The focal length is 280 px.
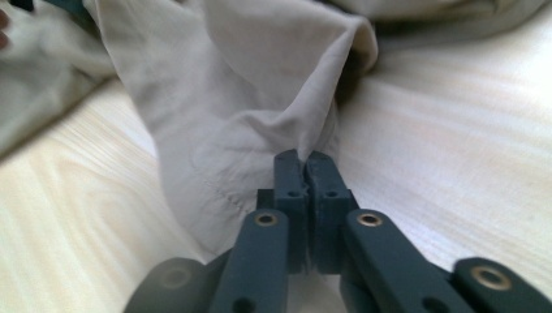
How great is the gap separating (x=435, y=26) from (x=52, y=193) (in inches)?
9.29

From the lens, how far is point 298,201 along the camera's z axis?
0.248ft

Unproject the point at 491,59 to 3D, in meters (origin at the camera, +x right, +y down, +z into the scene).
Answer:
(0.107, -0.048, 0.139)

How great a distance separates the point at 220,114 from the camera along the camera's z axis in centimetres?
15.6

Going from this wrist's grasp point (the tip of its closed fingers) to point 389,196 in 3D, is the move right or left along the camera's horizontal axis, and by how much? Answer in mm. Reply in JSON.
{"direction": "right", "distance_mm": 39}

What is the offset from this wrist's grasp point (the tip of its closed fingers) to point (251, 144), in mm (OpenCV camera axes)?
(-20, -12, 18)

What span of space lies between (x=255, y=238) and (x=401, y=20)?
15.0cm

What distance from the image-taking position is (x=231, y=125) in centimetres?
14.4

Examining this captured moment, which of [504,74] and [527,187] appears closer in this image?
[527,187]

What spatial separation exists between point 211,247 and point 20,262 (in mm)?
116

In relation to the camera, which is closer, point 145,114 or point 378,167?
point 378,167

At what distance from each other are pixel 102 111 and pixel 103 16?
0.205 feet

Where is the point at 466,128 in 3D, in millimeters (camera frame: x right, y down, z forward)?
(85, -12, 125)

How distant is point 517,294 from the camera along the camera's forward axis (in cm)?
4.9

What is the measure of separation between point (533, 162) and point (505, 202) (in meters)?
0.022

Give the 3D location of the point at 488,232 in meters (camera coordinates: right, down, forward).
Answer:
(0.078, 0.028, 0.103)

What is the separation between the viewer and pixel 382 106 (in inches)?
5.56

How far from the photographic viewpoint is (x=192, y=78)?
173mm

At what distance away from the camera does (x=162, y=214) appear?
0.434 ft

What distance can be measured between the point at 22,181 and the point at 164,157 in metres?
0.102

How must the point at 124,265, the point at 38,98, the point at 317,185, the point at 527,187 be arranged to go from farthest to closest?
the point at 38,98
the point at 124,265
the point at 527,187
the point at 317,185

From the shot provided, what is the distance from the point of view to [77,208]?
153mm

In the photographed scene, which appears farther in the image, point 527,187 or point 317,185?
point 527,187

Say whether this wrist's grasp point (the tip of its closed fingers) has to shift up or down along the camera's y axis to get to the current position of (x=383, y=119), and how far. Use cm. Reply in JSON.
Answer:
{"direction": "up", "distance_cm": 2.4}

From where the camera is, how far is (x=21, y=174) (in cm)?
17.7

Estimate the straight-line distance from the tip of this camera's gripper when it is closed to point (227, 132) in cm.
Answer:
4.8

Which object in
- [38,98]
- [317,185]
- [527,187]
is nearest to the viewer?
[317,185]
